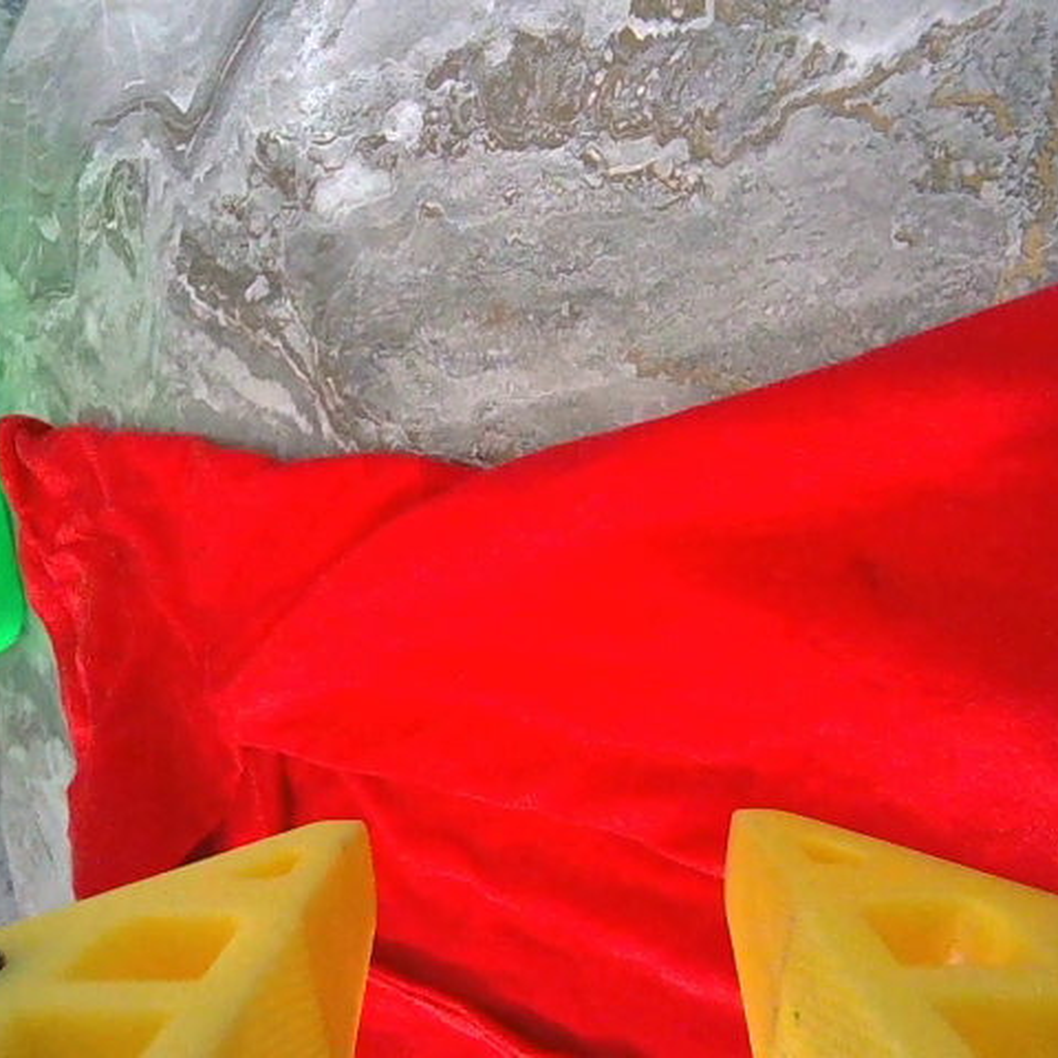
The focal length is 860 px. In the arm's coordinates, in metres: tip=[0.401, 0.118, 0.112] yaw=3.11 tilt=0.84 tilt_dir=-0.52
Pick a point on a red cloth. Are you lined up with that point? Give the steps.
Red cloth: at (913, 594)
Spot straight below the gripper: (889, 686)
Gap right in the picture: about 0.003 m
Gap up in the picture: about 0.017 m
Picture right, in the arm's axes = (cos(yaw), sin(yaw)) = (cos(3.11), sin(3.11)) = (-1.000, 0.032)
Picture up, in the arm's axes = (-sin(yaw), cos(yaw)) = (-0.032, -1.000)
Move = gap right * picture right + gap up * picture up = 0.003 * (-1.000, 0.032) + 0.017 * (-0.032, -1.000) = (-0.004, -0.017) m
Goal = tip + move = (0.401, 0.118) + (-0.004, -0.017) = (0.397, 0.101) m
Distance to move = sqrt((-0.004)^2 + (-0.017)^2) = 0.017 m
Lined up (within 0.02 m)? 0.017 < 0.02, so yes
